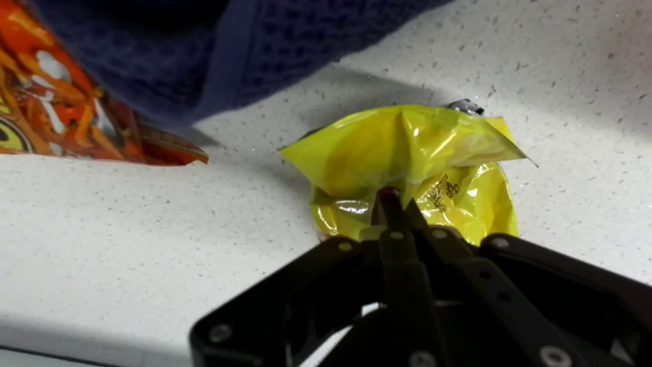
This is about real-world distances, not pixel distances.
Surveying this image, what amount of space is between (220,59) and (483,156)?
0.117 m

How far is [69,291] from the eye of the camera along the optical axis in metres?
0.331

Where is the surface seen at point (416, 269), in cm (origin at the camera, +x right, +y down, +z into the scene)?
(2.4, 2.4, 10.2)

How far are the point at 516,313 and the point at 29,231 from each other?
0.327 metres

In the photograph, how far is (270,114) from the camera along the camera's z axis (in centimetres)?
20.0

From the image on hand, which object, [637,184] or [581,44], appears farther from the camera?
[637,184]

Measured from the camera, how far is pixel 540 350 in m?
0.072

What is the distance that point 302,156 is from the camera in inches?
6.57

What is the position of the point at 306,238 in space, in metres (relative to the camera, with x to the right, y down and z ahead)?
(-0.015, 0.039, 0.264)

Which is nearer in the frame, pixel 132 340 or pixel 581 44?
pixel 581 44

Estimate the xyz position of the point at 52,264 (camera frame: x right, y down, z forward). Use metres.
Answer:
(-0.225, 0.066, 0.304)

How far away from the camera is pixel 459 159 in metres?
0.156

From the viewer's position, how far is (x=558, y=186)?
0.222 metres

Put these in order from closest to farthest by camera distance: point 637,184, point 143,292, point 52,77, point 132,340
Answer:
point 52,77 → point 637,184 → point 143,292 → point 132,340

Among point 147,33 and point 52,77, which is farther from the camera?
point 52,77

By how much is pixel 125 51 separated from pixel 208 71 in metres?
0.021

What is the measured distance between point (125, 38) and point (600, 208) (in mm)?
264

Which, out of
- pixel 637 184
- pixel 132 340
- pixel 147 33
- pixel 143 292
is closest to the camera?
pixel 147 33

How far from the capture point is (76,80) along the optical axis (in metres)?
0.136

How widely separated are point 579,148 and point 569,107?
0.030 meters

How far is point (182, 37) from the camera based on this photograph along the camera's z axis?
91 millimetres

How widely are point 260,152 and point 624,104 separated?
19.1cm

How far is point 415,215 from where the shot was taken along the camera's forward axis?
5.76 inches
